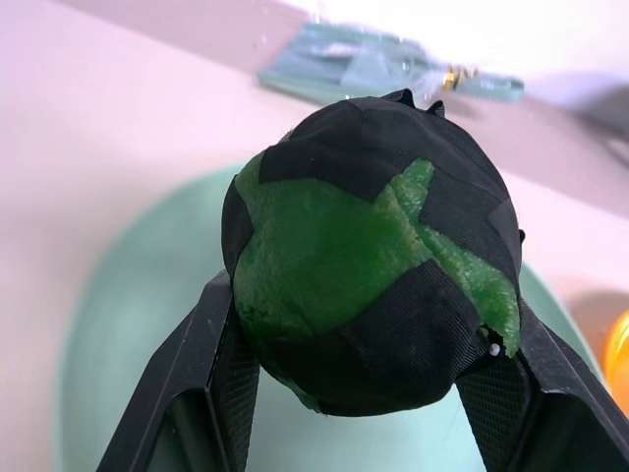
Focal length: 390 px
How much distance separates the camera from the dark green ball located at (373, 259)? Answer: It's 2.3 inches away.
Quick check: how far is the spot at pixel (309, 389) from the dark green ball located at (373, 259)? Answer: Estimated: 1.0 inches.
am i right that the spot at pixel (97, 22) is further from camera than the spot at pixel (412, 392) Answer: yes
